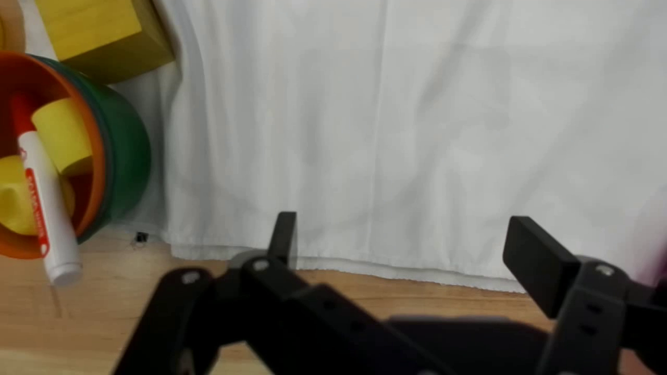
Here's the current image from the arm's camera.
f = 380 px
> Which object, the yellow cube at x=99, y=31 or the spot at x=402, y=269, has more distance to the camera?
The spot at x=402, y=269 is deeper.
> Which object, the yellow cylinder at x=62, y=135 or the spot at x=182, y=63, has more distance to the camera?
The spot at x=182, y=63 is deeper.
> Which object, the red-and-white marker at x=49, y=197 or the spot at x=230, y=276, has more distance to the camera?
The red-and-white marker at x=49, y=197 is deeper.
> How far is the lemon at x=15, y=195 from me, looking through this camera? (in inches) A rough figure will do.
9 in.
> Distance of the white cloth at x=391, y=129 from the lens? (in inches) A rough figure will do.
Close to 10 in.
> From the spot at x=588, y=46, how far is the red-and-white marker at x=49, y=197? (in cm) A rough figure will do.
Just about 33 cm.
